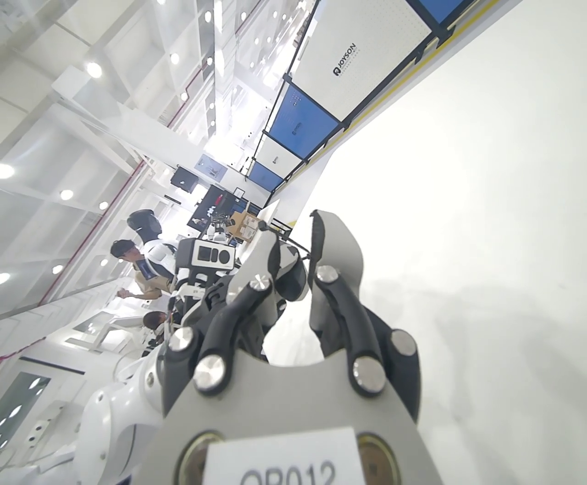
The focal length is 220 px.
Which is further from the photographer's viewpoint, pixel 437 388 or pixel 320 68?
pixel 320 68

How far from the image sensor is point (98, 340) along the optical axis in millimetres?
5313

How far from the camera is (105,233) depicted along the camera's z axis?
553.9 cm

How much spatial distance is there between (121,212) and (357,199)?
23.636 feet

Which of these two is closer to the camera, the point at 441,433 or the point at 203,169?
the point at 441,433

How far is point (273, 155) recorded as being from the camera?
4250mm

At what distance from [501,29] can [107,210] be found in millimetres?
7515

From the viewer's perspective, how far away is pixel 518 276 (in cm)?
13.5

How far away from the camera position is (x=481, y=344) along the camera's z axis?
0.439 feet

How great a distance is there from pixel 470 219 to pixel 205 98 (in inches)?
292.61

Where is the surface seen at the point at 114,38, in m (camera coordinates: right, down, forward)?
(-3.467, -3.661, 3.824)

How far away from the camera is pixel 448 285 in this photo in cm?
17.0

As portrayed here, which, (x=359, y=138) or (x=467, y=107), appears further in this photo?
(x=359, y=138)

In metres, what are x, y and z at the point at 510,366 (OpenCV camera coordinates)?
(0.122, 0.077, 0.118)

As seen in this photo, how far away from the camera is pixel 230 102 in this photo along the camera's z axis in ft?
19.68

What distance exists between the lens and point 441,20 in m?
1.66

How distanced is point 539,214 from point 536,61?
0.17 meters

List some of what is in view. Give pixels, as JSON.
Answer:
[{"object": "zip tie", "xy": [287, 239]}]
